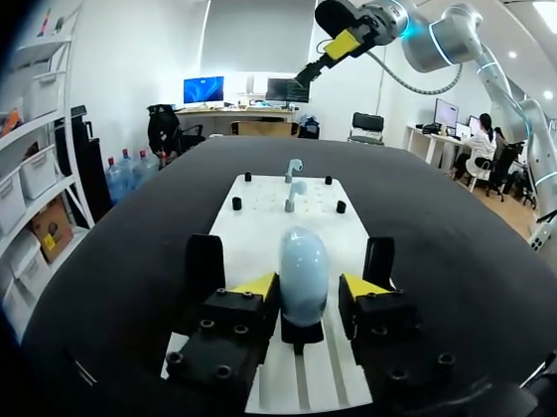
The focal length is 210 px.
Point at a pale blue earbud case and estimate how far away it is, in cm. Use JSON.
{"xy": [304, 263], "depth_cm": 9.4}
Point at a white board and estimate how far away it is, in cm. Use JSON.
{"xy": [264, 213], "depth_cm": 23.0}
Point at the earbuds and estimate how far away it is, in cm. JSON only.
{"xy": [291, 168], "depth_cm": 29.4}
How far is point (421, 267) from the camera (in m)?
0.175
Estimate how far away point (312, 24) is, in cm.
193.2
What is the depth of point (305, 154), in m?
0.477
